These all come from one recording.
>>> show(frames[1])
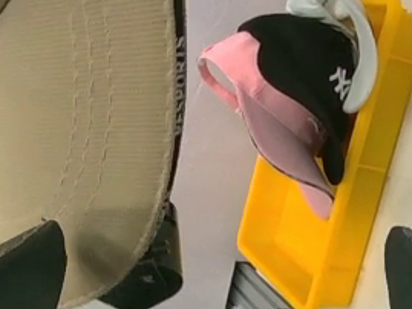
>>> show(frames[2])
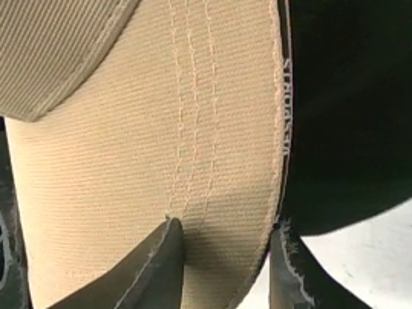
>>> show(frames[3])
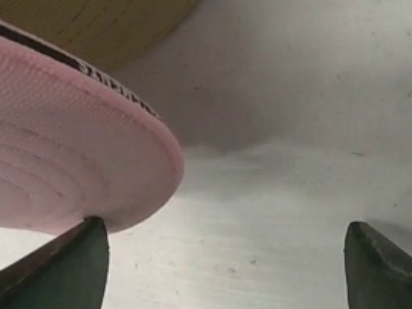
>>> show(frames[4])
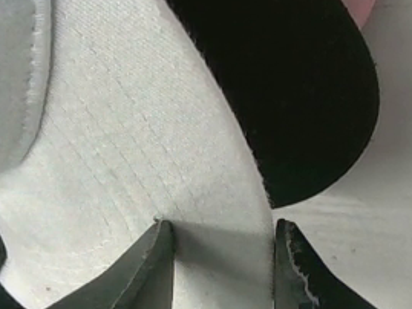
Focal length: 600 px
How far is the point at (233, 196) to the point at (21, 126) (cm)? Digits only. 5.8
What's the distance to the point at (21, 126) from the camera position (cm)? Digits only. 15.6
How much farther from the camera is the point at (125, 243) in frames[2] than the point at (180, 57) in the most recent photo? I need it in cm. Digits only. 4.1
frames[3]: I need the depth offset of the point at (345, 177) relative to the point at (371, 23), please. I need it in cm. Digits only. 2.1
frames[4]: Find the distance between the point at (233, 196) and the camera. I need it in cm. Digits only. 14.0
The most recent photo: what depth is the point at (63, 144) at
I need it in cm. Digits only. 15.7
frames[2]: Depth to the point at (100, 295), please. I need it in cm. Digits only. 9.7
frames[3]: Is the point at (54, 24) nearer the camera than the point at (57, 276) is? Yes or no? No.
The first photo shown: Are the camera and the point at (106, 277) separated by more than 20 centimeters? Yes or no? No.
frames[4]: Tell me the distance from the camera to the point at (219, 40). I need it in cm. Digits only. 15.8
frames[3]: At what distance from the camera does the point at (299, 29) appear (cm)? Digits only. 14.2
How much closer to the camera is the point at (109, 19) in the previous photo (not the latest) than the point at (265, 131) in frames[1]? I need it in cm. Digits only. 52.6
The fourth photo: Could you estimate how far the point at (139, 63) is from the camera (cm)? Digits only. 13.5
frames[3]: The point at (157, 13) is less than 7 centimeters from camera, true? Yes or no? No.
